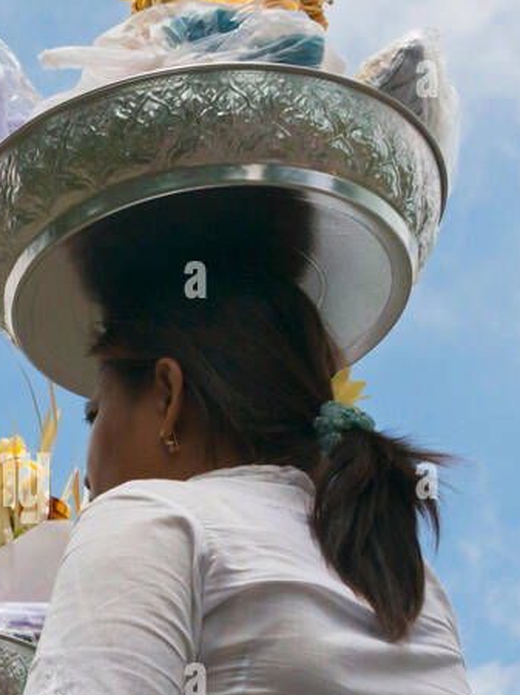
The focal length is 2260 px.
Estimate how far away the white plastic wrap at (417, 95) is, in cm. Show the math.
Edge pixels: (359, 67), (454, 176)
Physical size ≈ 18.9 cm
Size in pixels = √((454 − 359)² + (176 − 67)²) = 145 px
Depth = focal length × physical size ÷ size in pixels = 2260 × 18.9 ÷ 145 = 294.6 cm
